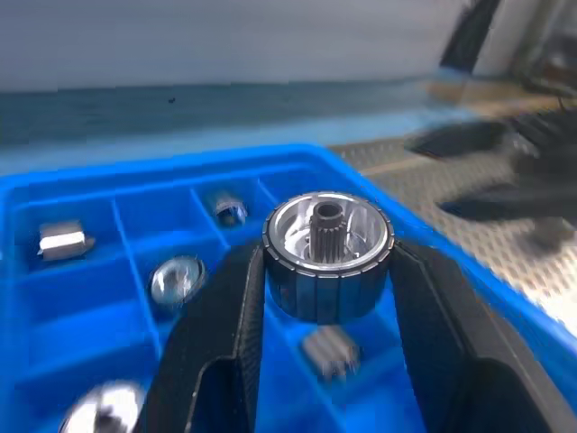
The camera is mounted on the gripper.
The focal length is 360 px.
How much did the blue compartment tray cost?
The photo doesn't show what the tray cost, so I can't tell.

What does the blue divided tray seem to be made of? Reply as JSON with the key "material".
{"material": "plastic"}

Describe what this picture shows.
Two dark gripper fingers hold a shiny, round metal part with a toothed post in its centre, above a blue compartment tray holding other small metal pieces.

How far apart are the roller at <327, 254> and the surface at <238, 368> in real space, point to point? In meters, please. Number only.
0.045

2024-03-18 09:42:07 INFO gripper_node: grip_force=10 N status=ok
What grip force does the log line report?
The log line reports a grip force of 10 N.

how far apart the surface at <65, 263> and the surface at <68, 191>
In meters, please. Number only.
0.045

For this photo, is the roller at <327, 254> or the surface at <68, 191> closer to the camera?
roller at <327, 254>

